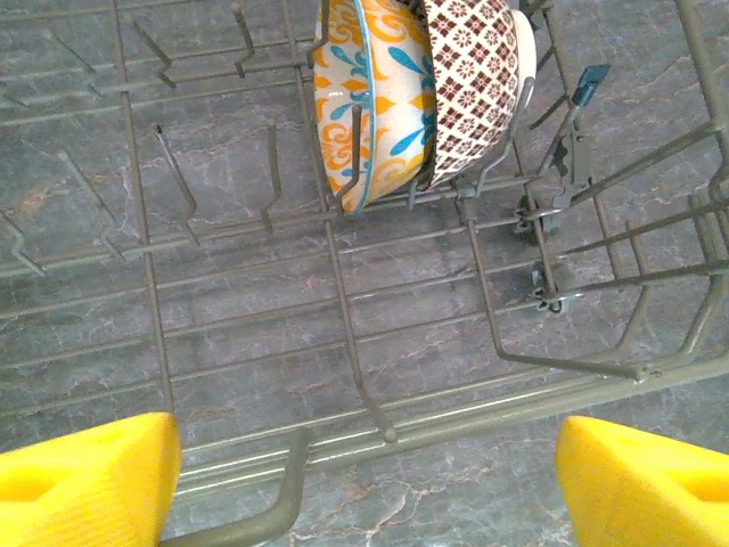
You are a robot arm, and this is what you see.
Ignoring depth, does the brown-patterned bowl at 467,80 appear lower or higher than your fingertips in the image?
The brown-patterned bowl at 467,80 is higher in the image.
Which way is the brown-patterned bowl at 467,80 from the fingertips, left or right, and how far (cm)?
The lateral move that lines the hand up with the brown-patterned bowl at 467,80 is 4cm right.
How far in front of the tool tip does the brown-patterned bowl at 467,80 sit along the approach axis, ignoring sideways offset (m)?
Depth-wise, along the approach, the brown-patterned bowl at 467,80 lies in front of the fingers by 0.14m.
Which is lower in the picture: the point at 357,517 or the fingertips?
The point at 357,517 is lower in the picture.
